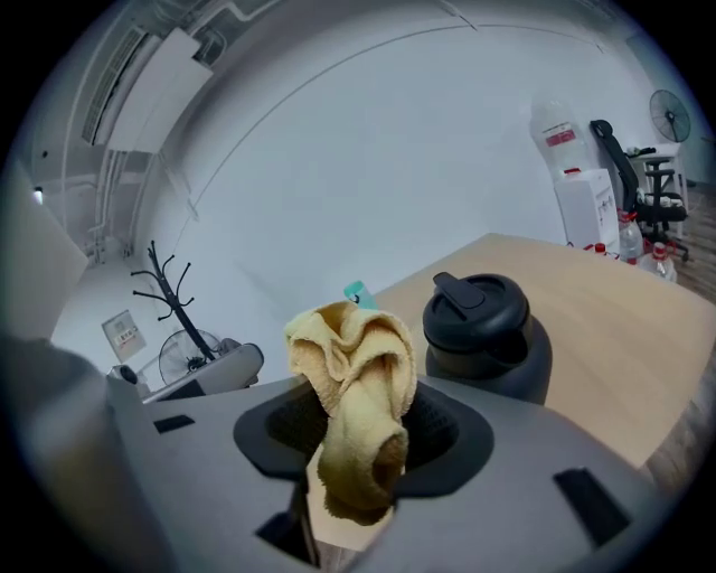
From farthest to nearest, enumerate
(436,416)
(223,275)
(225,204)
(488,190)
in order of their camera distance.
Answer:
1. (223,275)
2. (225,204)
3. (488,190)
4. (436,416)

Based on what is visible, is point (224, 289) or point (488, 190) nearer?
point (488, 190)

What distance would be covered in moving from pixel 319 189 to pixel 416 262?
72.8cm

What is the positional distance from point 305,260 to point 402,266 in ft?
2.027

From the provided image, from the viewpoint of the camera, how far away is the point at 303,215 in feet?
3.282

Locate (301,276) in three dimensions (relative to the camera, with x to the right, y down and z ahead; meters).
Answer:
(-0.401, -0.078, 1.137)

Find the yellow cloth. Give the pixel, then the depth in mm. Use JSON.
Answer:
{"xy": [356, 397], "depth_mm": 72}

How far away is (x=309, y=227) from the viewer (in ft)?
3.346

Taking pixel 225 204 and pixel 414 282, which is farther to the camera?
pixel 225 204

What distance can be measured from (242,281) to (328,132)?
125.3cm

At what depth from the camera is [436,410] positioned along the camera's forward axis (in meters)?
0.062

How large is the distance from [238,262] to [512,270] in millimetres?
1656

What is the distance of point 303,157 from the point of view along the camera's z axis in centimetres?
87.9

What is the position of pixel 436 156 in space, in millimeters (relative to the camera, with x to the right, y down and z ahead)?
(423, -730, 760)

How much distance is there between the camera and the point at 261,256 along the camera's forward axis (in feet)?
3.754

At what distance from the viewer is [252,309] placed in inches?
52.00

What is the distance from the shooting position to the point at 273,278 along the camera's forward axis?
1.182 meters

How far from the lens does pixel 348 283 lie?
1096 millimetres
